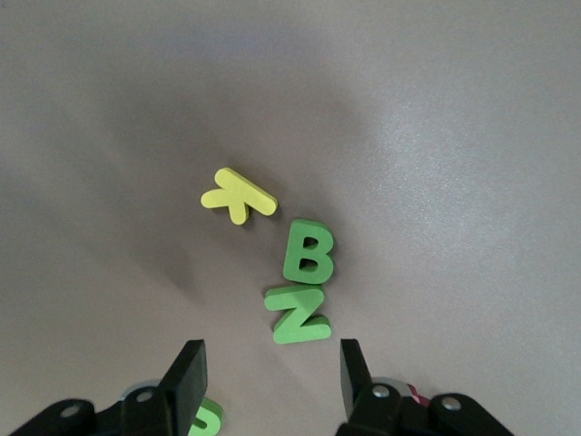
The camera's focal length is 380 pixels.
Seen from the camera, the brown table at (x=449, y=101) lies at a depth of 17 cm.
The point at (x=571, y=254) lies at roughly 18 cm from the camera.
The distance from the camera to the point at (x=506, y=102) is 17 cm.
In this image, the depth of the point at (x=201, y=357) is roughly 15 cm.
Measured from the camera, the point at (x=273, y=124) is 18 cm away.
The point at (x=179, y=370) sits 13 cm from the camera.
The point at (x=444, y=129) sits 17 cm from the camera.
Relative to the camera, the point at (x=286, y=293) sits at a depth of 20 cm.
